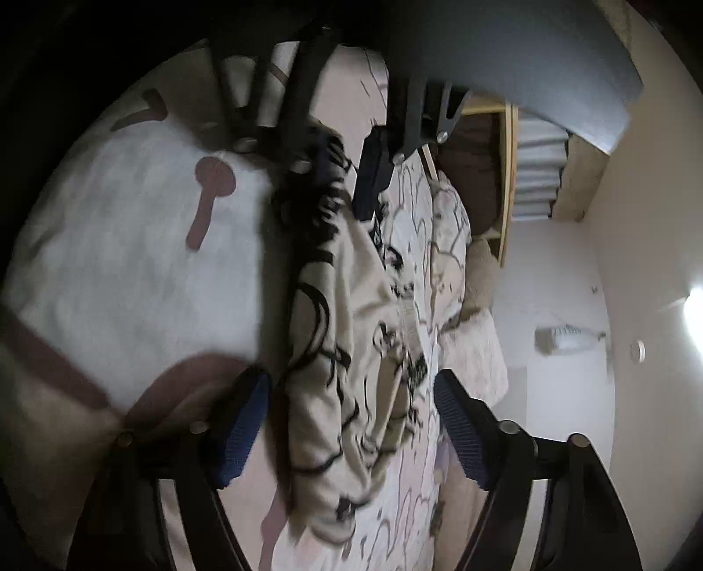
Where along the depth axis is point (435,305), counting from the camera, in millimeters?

751 mm.

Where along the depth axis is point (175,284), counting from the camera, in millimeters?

74 mm.

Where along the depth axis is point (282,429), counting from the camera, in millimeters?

118 mm.

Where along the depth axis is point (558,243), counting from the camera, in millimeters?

1241 mm.

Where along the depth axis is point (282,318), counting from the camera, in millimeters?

126 mm.

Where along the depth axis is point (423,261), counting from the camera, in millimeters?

668 mm.

